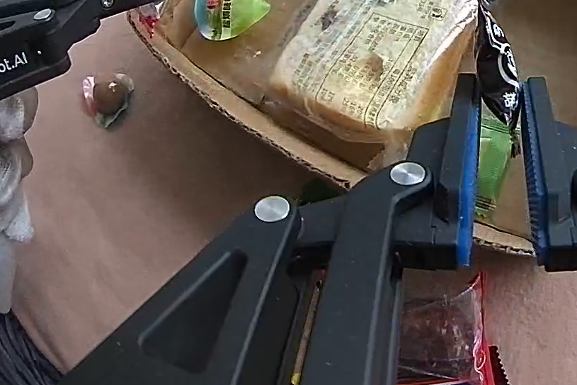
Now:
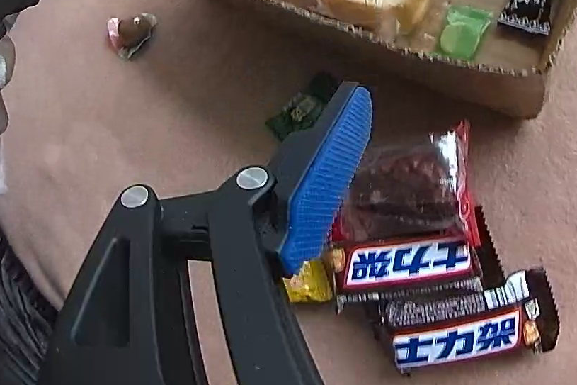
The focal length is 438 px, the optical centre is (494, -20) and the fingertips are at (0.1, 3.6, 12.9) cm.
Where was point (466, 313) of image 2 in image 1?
out of view
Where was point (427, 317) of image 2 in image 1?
out of view
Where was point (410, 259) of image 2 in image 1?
out of view
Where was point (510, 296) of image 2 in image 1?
out of view
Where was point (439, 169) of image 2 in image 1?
[453, 327]
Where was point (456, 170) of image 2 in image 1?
[472, 327]
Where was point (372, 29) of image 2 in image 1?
[373, 150]
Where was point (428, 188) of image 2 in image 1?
[441, 346]
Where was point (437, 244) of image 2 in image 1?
out of view
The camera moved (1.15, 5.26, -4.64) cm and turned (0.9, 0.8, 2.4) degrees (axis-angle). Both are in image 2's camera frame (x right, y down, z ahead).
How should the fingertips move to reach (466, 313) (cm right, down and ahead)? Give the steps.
Match in image 1: out of view, so can't triangulate
Depth ≈ 13.8 cm
Right of the camera ≈ -1.1 cm
Down from the camera ≈ 13.4 cm
Offset = (right, down, depth) − fingertips = (-1.1, 13.4, 13.8) − (0.1, 3.6, 12.9) = (-1.2, 9.8, 0.9) cm
Between the fingers? no
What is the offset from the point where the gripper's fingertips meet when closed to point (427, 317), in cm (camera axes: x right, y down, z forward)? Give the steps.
Match in image 1: out of view, so can't triangulate
Depth ≈ 13.6 cm
Right of the camera ≈ -2.7 cm
Down from the camera ≈ 13.6 cm
Offset = (right, down, depth) − fingertips = (-2.7, 13.6, 13.6) − (0.1, 3.6, 12.9) = (-2.8, 10.0, 0.7) cm
Between the fingers? no
